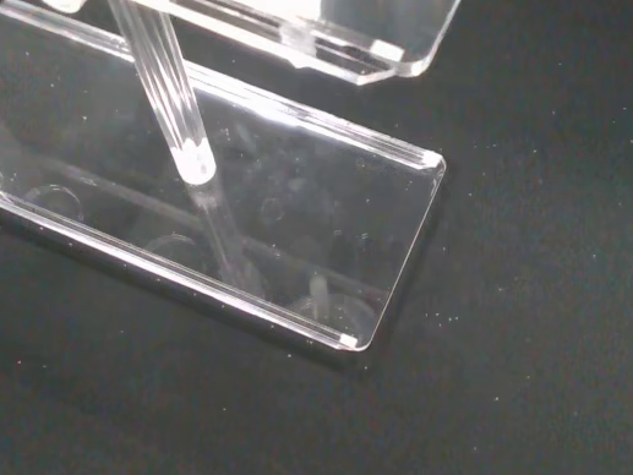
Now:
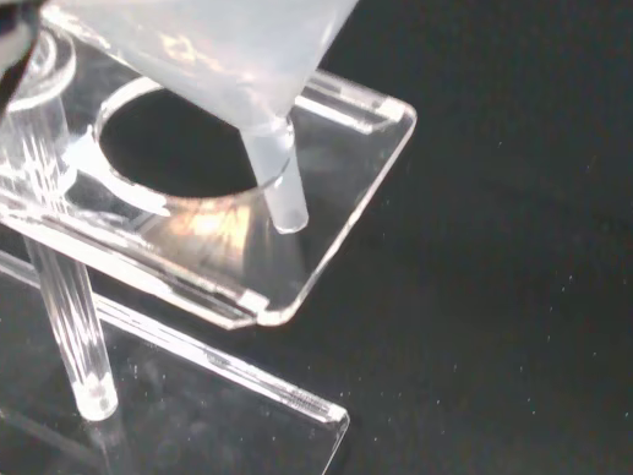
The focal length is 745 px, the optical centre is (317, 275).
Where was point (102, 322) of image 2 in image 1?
[191, 86]
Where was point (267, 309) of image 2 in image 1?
[403, 59]
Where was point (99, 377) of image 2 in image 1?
[196, 142]
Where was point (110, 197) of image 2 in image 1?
out of view
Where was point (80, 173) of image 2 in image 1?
out of view
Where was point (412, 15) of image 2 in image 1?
out of view
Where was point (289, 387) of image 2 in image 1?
[382, 137]
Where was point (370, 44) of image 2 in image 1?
out of view
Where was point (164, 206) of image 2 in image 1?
out of view
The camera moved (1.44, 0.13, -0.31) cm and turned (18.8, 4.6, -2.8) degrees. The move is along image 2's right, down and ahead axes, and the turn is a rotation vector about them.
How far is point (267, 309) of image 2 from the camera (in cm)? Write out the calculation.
Match in image 1: (403, 59)
Lens distortion: small
Corrected for the turn = (403, 59) rotated by (-18.8, -4.6, 2.8) degrees = (344, 313)
Disparity in x = 344 - 267 = 77 px
Pixels from centre = 344 - 317 = 27 px
Depth = (focal length × move right - pixels from centre × move ahead) / disparity = (745 × 1.44 - 27 × (-0.31)) / 77 = (1072.8 - (-8.37)) / 77 = 1081.17 / 77 = 14.0 cm
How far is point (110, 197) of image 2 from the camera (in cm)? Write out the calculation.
Match in image 1: out of view, so can't triangulate
Estimated depth ≈ 16.4 cm
